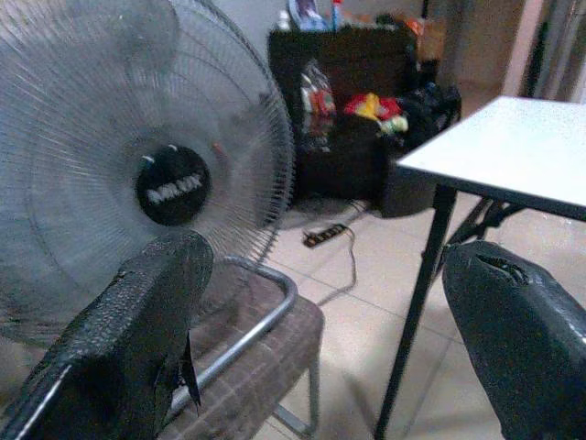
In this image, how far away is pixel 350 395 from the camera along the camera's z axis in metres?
0.92

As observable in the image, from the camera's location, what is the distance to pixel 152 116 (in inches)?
15.25

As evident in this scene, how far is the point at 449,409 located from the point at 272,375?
1.837 feet

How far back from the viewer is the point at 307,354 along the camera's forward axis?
0.62 m

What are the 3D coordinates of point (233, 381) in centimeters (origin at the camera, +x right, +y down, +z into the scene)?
(-8.6, 22.6, 52.0)

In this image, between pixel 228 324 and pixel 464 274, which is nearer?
pixel 464 274

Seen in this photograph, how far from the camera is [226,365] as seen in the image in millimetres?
532

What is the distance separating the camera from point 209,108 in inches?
16.87

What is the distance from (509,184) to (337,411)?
65.9 centimetres

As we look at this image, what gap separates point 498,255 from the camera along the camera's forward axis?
0.08 meters

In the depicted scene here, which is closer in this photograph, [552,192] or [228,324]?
[552,192]

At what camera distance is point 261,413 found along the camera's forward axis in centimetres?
55.6

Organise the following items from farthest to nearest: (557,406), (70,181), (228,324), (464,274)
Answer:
1. (228,324)
2. (70,181)
3. (464,274)
4. (557,406)

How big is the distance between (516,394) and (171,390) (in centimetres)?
6.8

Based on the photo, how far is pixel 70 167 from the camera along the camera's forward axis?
1.143 ft

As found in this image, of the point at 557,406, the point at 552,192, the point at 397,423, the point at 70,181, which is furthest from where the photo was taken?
the point at 397,423

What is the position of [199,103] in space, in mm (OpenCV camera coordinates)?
(-108, -132, 419)

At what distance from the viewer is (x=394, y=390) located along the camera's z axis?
0.76 metres

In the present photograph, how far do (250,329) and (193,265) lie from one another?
0.53 meters

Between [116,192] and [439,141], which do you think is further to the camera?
[439,141]

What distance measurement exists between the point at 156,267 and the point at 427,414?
977mm

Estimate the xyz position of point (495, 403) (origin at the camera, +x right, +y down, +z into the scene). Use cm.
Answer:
(4.2, 3.8, 7.7)
